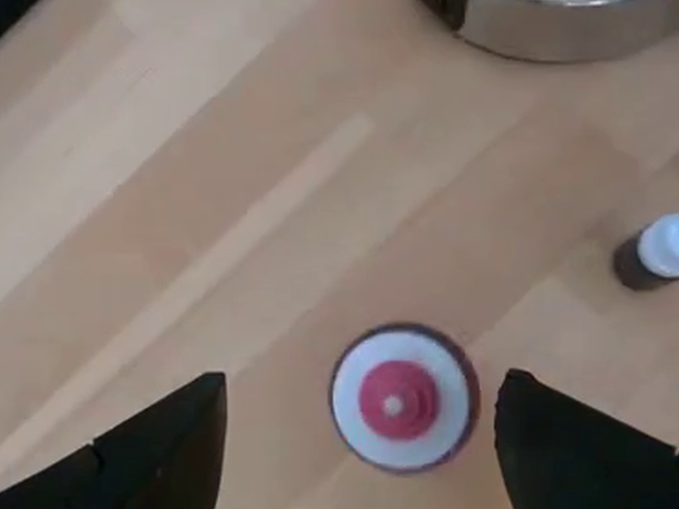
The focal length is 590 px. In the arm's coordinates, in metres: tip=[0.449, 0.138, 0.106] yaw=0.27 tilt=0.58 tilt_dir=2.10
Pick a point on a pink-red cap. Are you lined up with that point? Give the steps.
Pink-red cap: at (403, 400)
Going straight down, the gripper lands at: (374, 399)
Error right in the picture ≈ 0.010 m
Error up in the picture ≈ -0.001 m
Picture right, in the arm's axes = (cos(yaw), sin(yaw)) = (cos(0.27), sin(0.27)) = (0.964, 0.267)
Picture up, in the arm's axes = (-sin(yaw), cos(yaw)) = (-0.267, 0.964)
Move = error right × picture right + error up × picture up = 0.010 × (0.964, 0.267) + (-0.001) × (-0.267, 0.964) = (0.010, 0.002) m
Goal = tip + move = (0.449, 0.138) + (0.010, 0.002) = (0.459, 0.140) m
Length of the move = √(0.010² + 0.002²) = 0.010 m
Lined up (within 0.02 m)? 0.010 < 0.02, so yes
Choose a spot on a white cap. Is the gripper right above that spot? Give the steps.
White cap: at (668, 253)
Going straight down, the gripper lands at: (374, 399)
Error right in the picture ≈ 0.087 m
Error up in the picture ≈ 0.039 m
Picture right, in the arm's axes = (cos(yaw), sin(yaw)) = (cos(0.27), sin(0.27)) = (0.964, 0.267)
Picture up, in the arm's axes = (-sin(yaw), cos(yaw)) = (-0.267, 0.964)
Move = error right × picture right + error up × picture up = 0.087 × (0.964, 0.267) + 0.039 × (-0.267, 0.964) = (0.073, 0.061) m
Goal = tip + move = (0.449, 0.138) + (0.073, 0.061) = (0.522, 0.199) m
Length of the move = √(0.073² + 0.061²) = 0.095 m
Lined up (within 0.02 m)? 0.095 ≥ 0.02, so no
